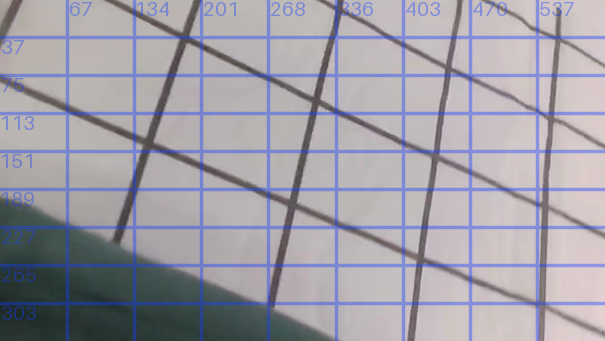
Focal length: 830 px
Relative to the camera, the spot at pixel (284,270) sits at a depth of twenty-five centimetres.
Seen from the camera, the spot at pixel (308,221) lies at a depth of twenty-seven centimetres.
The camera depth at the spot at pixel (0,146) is twenty-four centimetres.
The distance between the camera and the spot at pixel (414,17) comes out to thirty-four centimetres.
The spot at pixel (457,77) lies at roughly thirty-four centimetres from the camera.
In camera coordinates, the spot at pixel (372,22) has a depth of thirty-three centimetres.
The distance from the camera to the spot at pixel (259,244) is twenty-six centimetres.
